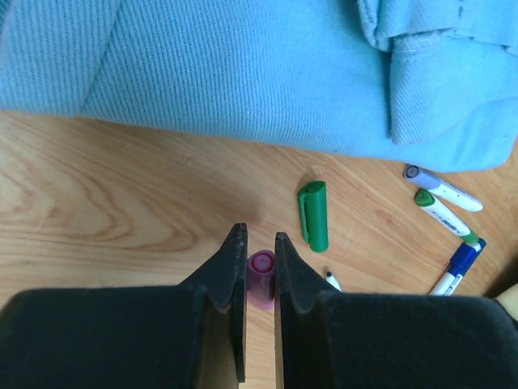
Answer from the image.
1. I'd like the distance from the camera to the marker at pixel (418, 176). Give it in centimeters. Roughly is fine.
21
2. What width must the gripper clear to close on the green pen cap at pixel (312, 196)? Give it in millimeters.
13
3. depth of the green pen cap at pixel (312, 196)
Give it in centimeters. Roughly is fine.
16
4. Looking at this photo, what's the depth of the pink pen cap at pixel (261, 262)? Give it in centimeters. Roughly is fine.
12
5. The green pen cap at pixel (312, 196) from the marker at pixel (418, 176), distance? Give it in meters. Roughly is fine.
0.09
